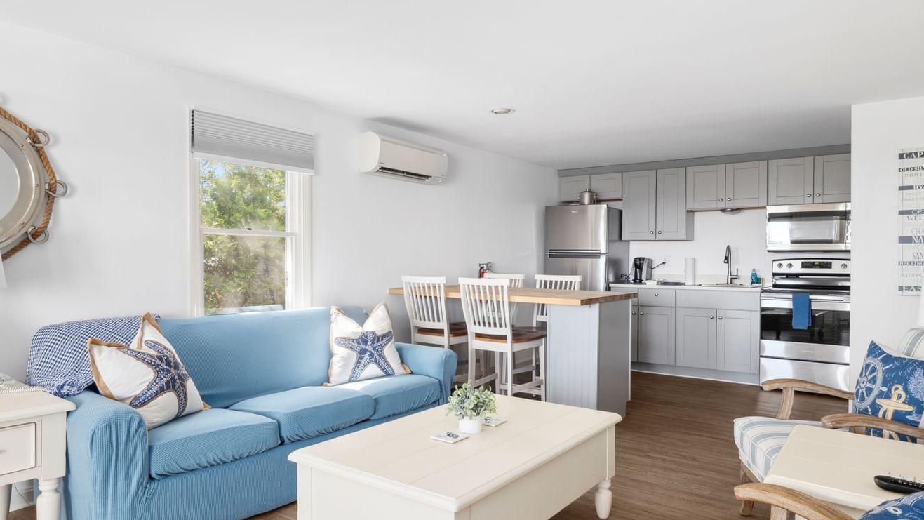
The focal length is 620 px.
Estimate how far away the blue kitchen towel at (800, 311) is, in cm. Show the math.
Edge pixels: (801, 292), (801, 330)
Physical span ≈ 34.1 cm
Span in the image = 330 − 292 = 38 px
Depth = focal length × physical span ÷ span in the image = 620 × 34.1 ÷ 38 = 556.4 cm
